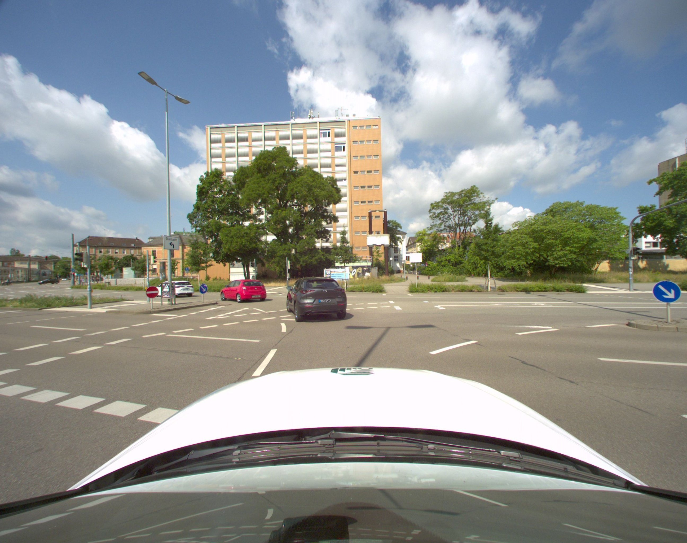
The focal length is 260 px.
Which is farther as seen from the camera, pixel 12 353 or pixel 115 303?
pixel 115 303

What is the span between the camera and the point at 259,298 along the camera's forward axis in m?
16.2

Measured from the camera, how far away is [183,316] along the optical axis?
10990mm

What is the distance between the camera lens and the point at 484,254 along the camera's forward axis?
65.4ft

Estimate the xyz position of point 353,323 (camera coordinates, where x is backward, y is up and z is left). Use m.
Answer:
(-8.28, -1.69, -0.18)

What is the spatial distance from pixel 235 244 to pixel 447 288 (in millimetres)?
24759

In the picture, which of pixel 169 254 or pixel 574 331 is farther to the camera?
pixel 169 254

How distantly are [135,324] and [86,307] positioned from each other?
10.8 meters

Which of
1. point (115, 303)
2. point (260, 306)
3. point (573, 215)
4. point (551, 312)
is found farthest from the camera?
point (573, 215)

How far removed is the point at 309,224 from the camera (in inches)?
1446

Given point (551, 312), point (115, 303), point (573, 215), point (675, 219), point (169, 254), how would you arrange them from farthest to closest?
point (169, 254), point (675, 219), point (573, 215), point (115, 303), point (551, 312)

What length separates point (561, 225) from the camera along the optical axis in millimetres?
22828

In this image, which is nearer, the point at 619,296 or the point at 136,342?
the point at 136,342

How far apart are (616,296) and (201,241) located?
144ft

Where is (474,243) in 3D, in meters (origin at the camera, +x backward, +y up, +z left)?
(-20.93, 2.10, -10.24)

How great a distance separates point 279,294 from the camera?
77.4 feet

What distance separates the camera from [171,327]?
26.9 feet

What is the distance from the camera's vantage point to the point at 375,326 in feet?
25.0

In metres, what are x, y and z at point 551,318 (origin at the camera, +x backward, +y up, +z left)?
(-8.32, -1.56, -6.56)

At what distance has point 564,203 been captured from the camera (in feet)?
84.1

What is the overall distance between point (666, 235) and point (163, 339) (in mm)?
45102

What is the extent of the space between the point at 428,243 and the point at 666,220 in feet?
109

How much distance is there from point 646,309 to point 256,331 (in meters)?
14.9
